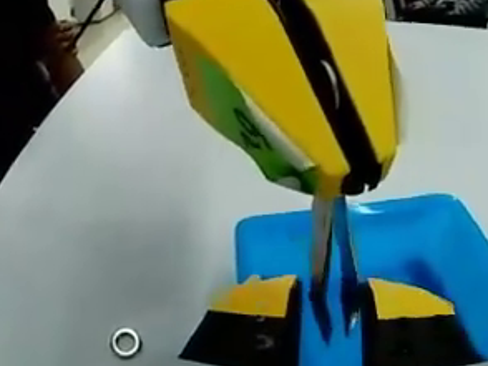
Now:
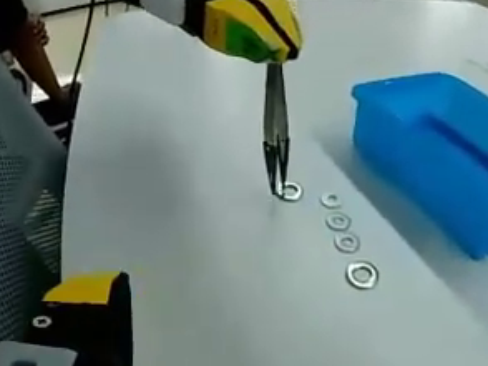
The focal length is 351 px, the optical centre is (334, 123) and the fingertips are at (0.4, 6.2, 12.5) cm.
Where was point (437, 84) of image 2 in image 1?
[436, 213]
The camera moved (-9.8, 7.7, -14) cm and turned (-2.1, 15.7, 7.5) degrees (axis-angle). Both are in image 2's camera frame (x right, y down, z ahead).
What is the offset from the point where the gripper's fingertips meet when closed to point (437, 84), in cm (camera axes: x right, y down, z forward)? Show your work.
In image 1: (436, 213)
Lens distortion: small
With the camera's turn undone = (436, 213) rotated by (2.1, -15.7, -7.5) degrees = (346, 189)
Parallax in y = 189 − 84 = 105 px
Pixels from centre = 189 − 123 = 66 px
Depth = (focal length × move down − pixels from centre × move ahead) / parallax = (351 × 7.7 − 66 × (-14)) / 105 = (2702.7 − (-924)) / 105 = 3626.7 / 105 = 34.5 cm
Right of the camera ≈ 10.5 cm
Down from the camera ≈ -4.0 cm
From the fingertips = (right, down, depth) − fingertips = (10.5, -4.0, 34.5) − (0.4, 6.2, 12.5) = (10.1, -10.2, 22.0) cm
Would the fingertips close on that exact spot? no
